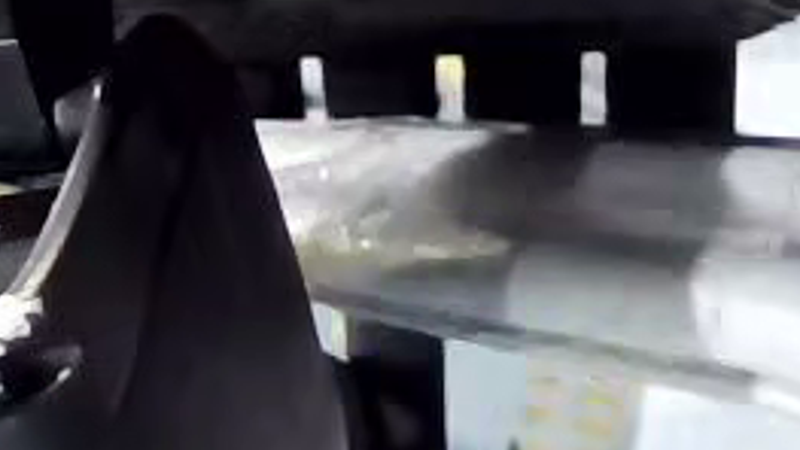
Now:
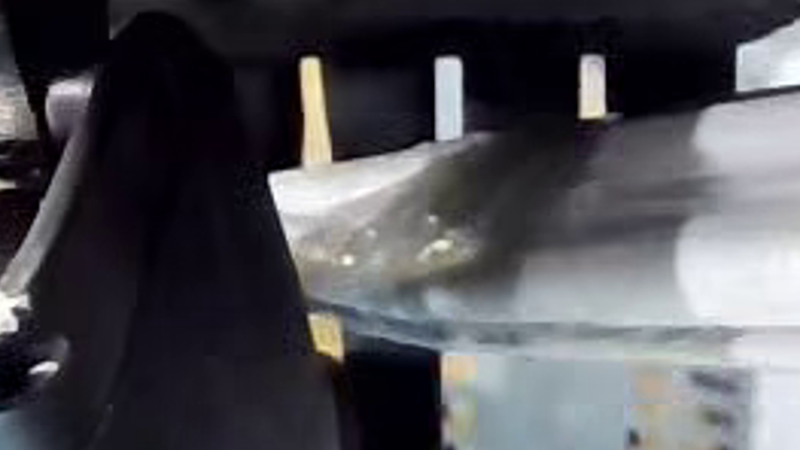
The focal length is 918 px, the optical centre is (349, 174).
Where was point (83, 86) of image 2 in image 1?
moved
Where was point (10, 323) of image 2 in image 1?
moved
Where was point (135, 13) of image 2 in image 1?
on the gripper
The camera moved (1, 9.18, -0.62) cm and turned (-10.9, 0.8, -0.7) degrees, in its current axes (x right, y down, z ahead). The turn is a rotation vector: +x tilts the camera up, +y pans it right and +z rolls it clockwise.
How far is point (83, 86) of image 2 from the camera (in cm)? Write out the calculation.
In image 1: it moved, so can't triangulate
Depth ≈ 6.5 cm
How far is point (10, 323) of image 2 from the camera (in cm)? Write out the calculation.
In image 1: it moved, so can't triangulate
Depth ≈ 5.1 cm
